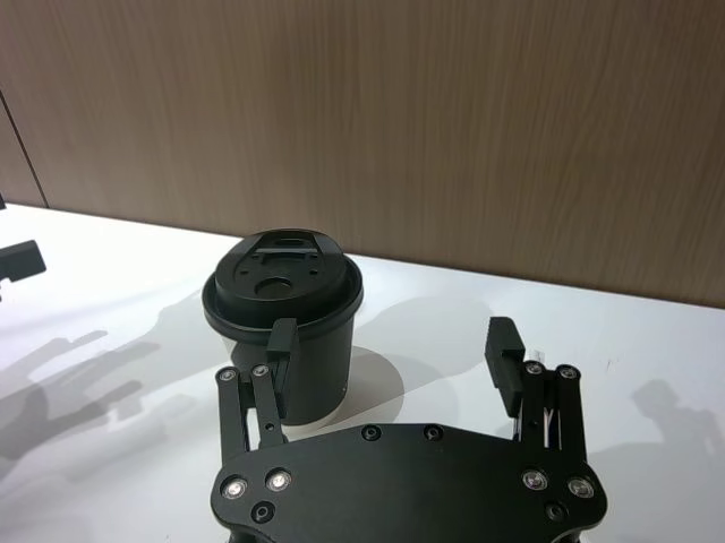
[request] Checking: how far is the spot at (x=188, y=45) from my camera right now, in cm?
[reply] 41.4 centimetres
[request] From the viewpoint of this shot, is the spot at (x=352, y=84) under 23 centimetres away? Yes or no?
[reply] no
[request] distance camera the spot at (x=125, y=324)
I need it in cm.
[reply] 38.5 centimetres
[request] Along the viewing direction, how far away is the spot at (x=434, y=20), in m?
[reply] 0.343 metres
